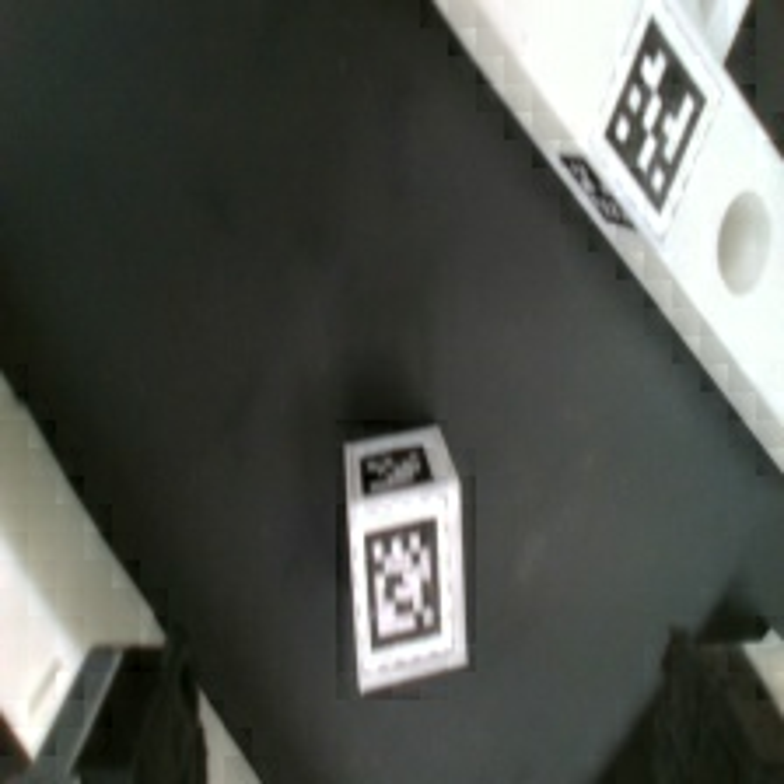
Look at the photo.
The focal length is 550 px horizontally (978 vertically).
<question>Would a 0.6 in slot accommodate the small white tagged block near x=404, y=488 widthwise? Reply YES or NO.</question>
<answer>NO</answer>
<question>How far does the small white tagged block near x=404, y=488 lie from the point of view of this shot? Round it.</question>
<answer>15 cm</answer>
